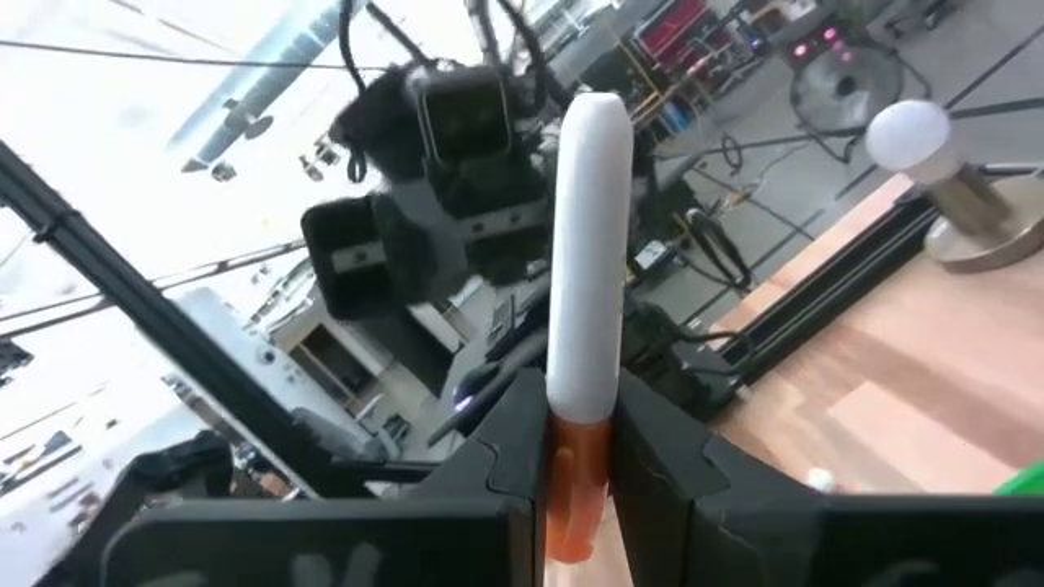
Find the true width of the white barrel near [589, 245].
1cm
